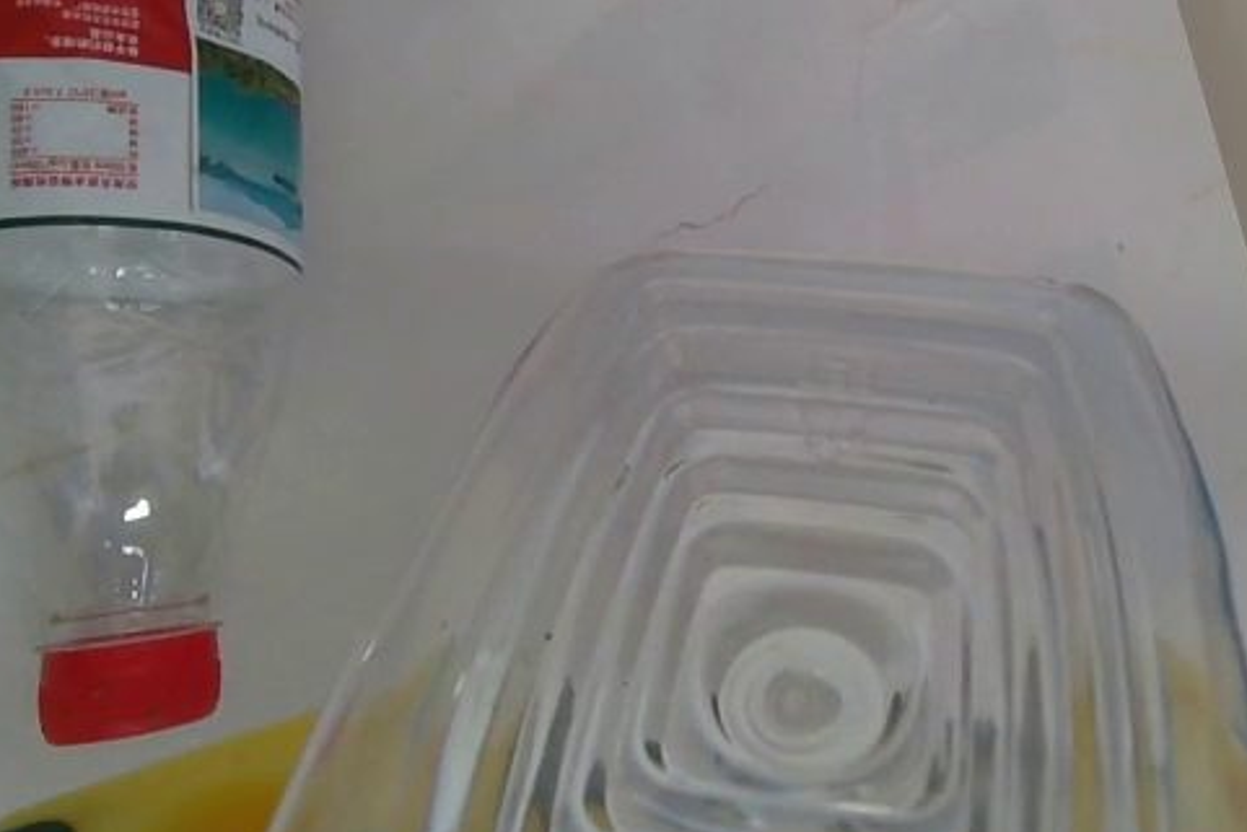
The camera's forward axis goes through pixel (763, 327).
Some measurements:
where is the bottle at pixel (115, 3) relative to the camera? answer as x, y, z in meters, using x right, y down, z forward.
(-0.138, -0.069, 0.215)
